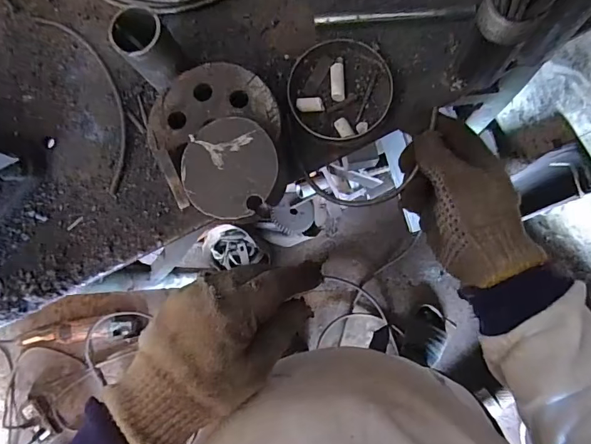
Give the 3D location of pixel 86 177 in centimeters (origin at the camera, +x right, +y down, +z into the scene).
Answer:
(-19.3, -4.1, 40.0)

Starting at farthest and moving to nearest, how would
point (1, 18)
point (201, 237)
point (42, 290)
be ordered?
point (201, 237), point (1, 18), point (42, 290)

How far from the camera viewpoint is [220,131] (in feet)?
1.011

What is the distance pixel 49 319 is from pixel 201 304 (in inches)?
50.71

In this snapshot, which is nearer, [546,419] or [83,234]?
[546,419]

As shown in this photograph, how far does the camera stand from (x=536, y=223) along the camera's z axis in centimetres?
105.3

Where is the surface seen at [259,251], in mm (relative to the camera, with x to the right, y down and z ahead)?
(-100, 84, 1195)

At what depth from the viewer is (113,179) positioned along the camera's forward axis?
1.301ft

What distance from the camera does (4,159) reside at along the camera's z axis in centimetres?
33.4

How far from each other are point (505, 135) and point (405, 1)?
0.741 meters

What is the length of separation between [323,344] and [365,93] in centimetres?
95.8

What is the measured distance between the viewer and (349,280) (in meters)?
1.225

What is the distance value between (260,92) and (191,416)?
24.2cm

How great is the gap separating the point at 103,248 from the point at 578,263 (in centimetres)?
102.9

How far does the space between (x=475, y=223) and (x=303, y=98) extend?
7.22 inches

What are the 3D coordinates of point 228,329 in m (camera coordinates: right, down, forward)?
(-0.042, 0.068, 0.268)

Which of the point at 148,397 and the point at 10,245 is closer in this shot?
the point at 148,397

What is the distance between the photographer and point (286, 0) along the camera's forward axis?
392 mm

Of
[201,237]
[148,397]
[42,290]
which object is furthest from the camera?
[201,237]

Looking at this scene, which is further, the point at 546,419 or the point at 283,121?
the point at 283,121

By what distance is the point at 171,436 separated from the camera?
0.267 metres

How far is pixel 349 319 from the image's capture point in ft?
3.990

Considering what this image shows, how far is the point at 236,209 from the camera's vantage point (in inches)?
11.83
